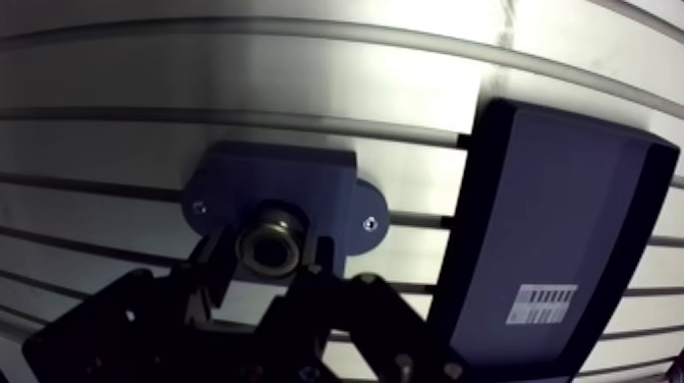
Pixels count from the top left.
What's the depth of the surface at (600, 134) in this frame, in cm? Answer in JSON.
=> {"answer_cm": 19.1}
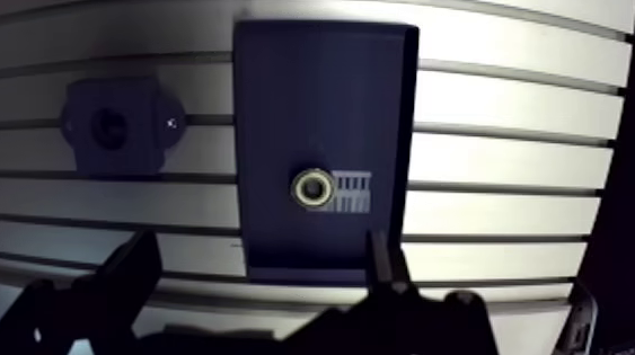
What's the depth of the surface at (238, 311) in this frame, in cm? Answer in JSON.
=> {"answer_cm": 39.3}
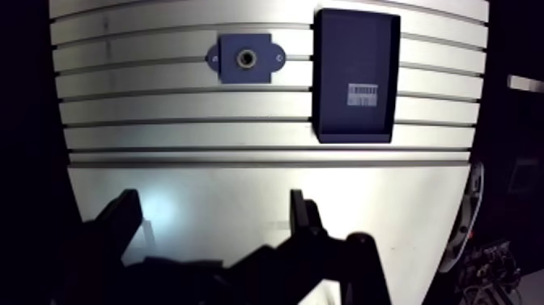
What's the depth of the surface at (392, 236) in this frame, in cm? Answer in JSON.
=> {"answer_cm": 58.6}
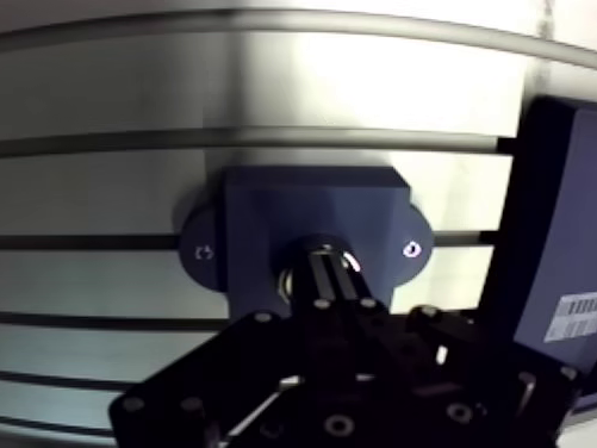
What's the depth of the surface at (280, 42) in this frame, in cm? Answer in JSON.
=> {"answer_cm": 17.2}
